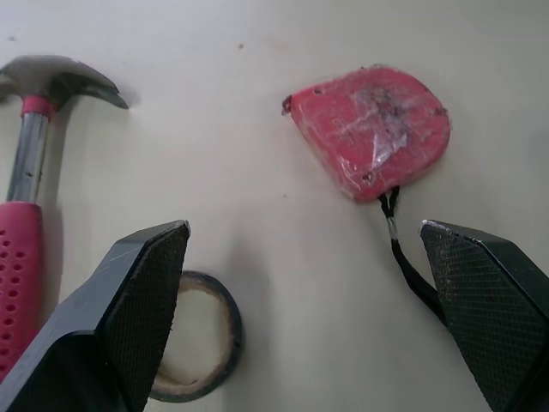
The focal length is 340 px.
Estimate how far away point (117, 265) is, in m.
0.07
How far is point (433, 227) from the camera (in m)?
0.10
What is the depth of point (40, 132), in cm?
14.4
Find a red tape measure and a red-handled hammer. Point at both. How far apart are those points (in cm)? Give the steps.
Red tape measure: at (372, 129), depth ≈ 13.7 cm
Red-handled hammer: at (25, 196), depth ≈ 12.9 cm
Gap in the image plane ≈ 13.9 cm
Depth gap = 13.7 - 12.9 = 0.8 cm
Total distance = sqrt(gap in the image plane^2 + depth gap^2) = sqrt(13.9^2 + 0.8^2) = 13.9 cm
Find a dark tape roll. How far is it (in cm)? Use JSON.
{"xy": [193, 339], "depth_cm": 11.6}
